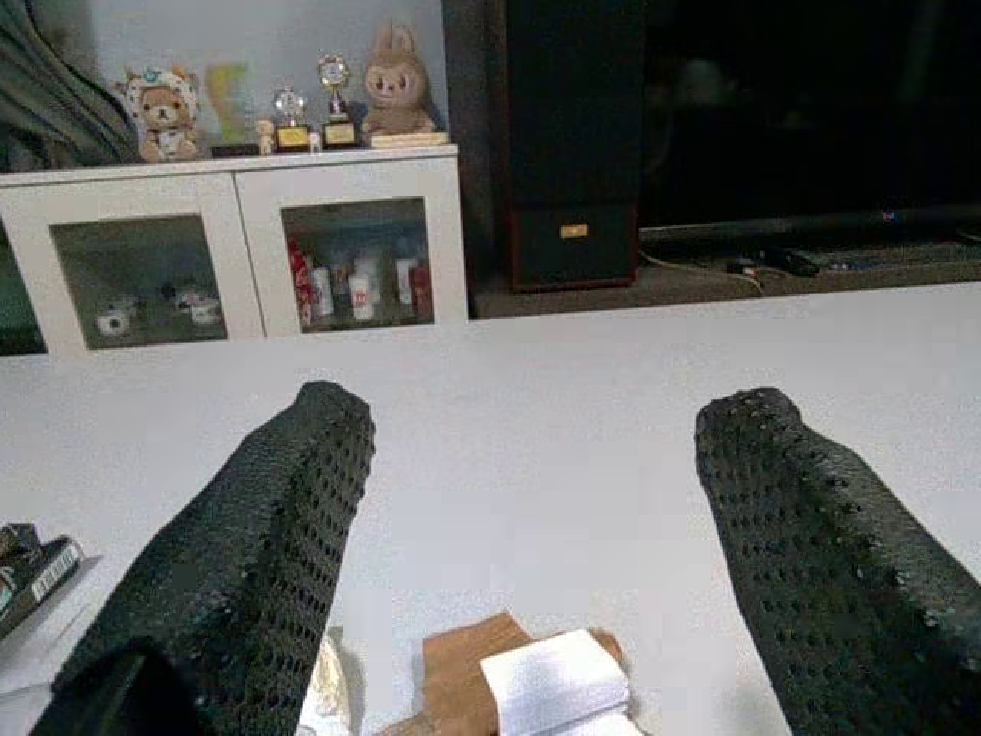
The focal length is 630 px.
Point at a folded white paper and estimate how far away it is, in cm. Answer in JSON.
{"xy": [529, 692], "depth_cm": 20.1}
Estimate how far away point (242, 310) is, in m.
1.09
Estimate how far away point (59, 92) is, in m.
1.20
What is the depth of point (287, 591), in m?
0.07
